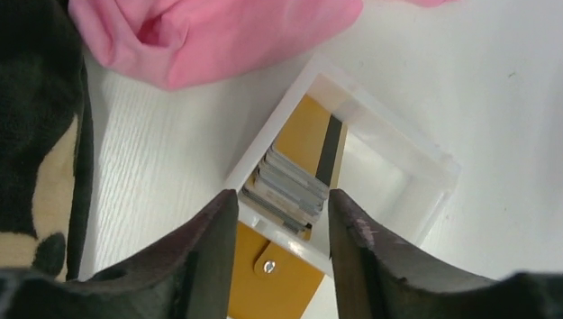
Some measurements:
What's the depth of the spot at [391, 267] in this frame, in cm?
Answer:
7.6cm
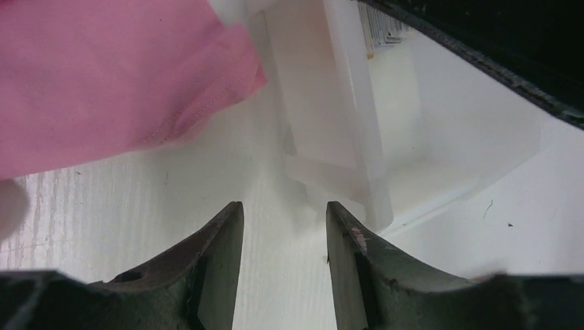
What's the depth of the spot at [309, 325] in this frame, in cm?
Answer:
22.1cm
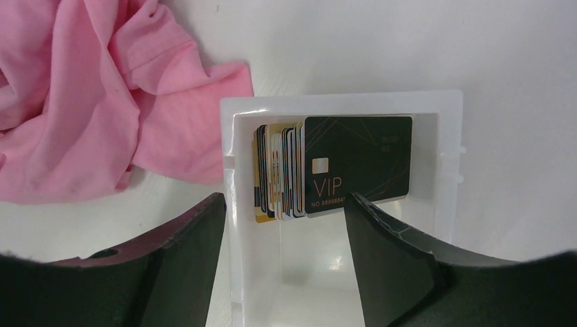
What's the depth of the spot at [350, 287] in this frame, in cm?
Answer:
24.4cm
